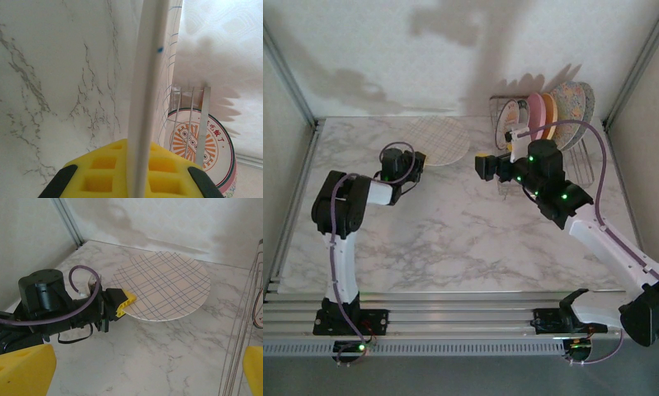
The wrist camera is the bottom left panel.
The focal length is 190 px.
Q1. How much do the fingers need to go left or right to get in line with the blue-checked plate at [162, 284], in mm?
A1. Right 35 mm

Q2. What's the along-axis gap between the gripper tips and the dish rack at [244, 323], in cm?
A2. 27.4 cm

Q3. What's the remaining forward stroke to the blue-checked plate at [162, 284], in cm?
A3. 40.0 cm

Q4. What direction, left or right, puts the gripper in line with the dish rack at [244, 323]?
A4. Right

